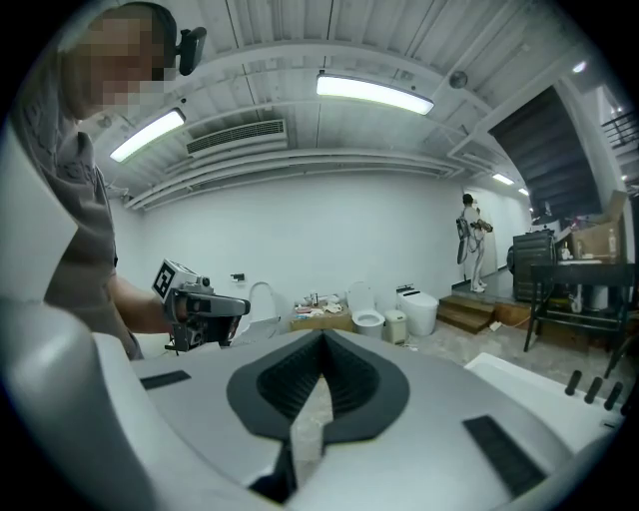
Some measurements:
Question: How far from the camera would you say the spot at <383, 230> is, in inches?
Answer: 86.2 inches

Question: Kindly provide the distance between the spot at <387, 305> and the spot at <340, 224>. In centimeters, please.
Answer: 141.3 centimeters

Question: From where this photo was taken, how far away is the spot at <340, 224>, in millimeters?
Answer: 2128 millimeters

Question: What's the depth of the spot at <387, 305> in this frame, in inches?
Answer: 83.3 inches

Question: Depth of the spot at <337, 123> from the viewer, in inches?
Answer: 62.6 inches

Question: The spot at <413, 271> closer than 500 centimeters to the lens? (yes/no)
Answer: yes

